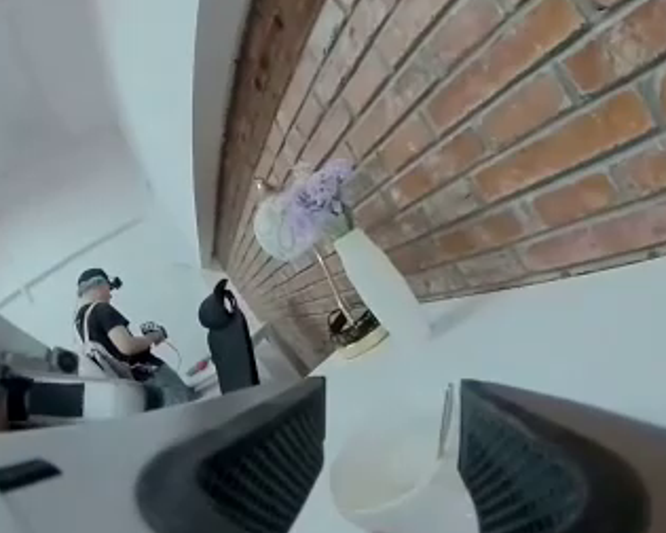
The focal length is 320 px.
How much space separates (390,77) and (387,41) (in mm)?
51

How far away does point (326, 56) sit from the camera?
47.2cm

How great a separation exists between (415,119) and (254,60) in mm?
465

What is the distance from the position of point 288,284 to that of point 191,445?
1.368 m

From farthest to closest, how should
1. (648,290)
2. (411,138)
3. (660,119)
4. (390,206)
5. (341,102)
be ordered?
1. (390,206)
2. (341,102)
3. (411,138)
4. (648,290)
5. (660,119)

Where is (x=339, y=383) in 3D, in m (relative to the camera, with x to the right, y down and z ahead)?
(0.008, 0.217, 0.584)

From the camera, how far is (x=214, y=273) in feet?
9.422

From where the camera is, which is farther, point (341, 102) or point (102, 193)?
point (102, 193)

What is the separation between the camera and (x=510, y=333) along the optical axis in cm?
36.0

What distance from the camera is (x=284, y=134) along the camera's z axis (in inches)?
28.64

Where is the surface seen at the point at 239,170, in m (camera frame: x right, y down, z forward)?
(-0.337, -0.335, 1.100)

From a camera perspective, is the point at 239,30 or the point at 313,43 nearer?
the point at 313,43

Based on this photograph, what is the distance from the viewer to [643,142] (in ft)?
0.662

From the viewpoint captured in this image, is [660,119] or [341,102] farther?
[341,102]

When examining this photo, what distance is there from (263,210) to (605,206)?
537 mm

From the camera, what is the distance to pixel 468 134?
1.175ft

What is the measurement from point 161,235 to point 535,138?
3.092 m

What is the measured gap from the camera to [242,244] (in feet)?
5.575

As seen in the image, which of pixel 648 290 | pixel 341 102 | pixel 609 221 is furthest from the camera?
pixel 341 102

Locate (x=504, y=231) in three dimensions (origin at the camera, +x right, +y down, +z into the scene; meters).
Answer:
(0.235, -0.045, 0.398)

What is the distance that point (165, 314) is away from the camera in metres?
2.706

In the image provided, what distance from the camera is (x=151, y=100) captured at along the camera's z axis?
3.493 ft
